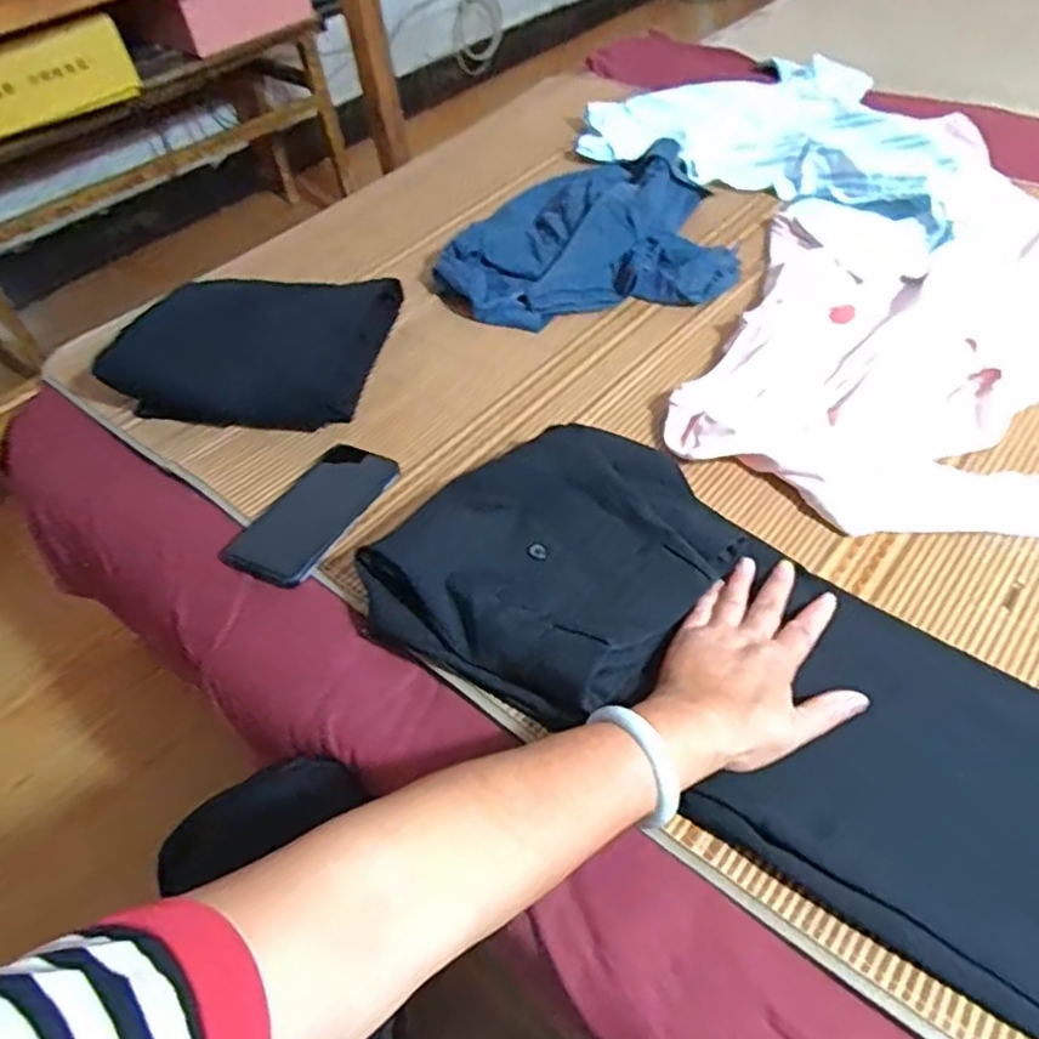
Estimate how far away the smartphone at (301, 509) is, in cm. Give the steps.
Edge pixels: (252, 576), (381, 456)
Actual size across the line of sight ≈ 16.2 cm
Apparent size = sqrt((381 - 252)^2 + (576 - 456)^2) = 176 px
Focal length ≈ 730 px
Depth = focal length * actual size / apparent size = 730 * 16.2 / 176 = 67.2 cm
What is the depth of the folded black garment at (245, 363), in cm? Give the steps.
Edge pixels: (94, 358), (379, 354)
Actual size across the line of sight ≈ 31.5 cm
Apparent size = sqrt((379 - 94)^2 + (358 - 354)^2) = 285 px
Depth = focal length * actual size / apparent size = 730 * 31.5 / 285 = 80.7 cm
